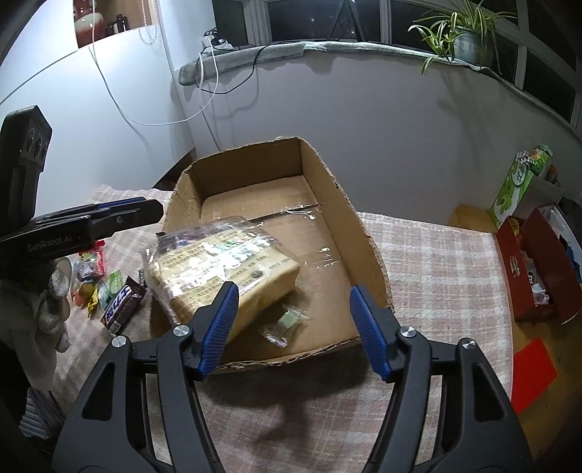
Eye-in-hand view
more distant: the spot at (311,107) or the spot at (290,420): The spot at (311,107)
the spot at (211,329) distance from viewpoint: 78 mm
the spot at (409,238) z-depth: 230 mm
